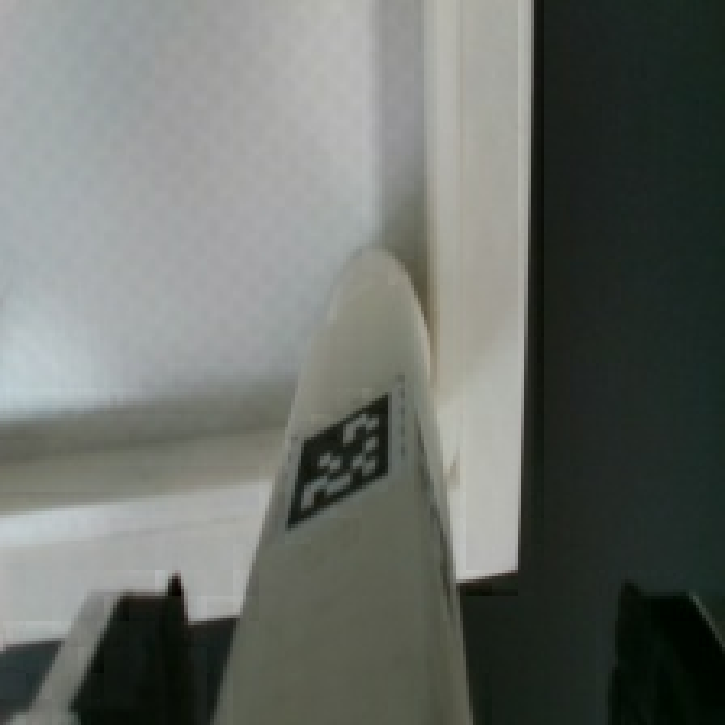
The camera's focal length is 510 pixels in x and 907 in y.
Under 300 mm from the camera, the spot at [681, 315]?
Yes
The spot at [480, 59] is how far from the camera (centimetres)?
It's roughly 15.0 cm from the lens.
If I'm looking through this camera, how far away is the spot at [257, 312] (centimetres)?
Looks like 18.7 cm.
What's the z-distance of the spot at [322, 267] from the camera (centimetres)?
It's about 18.6 cm away.
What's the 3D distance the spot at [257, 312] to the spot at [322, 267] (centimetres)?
Best guess: 2.6 cm.
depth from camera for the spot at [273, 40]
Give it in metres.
Looks like 0.171 m.
